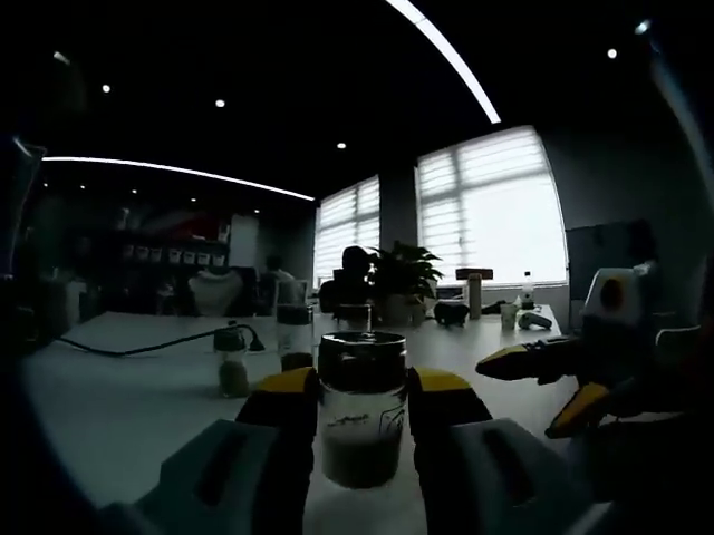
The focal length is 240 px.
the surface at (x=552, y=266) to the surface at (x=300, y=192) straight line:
4.20 m
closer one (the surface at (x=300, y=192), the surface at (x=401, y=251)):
the surface at (x=401, y=251)
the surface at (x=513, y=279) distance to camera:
1.97 m
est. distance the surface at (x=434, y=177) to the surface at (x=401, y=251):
2.13 m
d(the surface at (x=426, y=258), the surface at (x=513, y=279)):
1.53 m
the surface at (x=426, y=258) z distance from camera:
1.01 m
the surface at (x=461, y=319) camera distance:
0.85 m
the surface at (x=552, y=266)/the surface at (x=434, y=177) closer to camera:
the surface at (x=552, y=266)
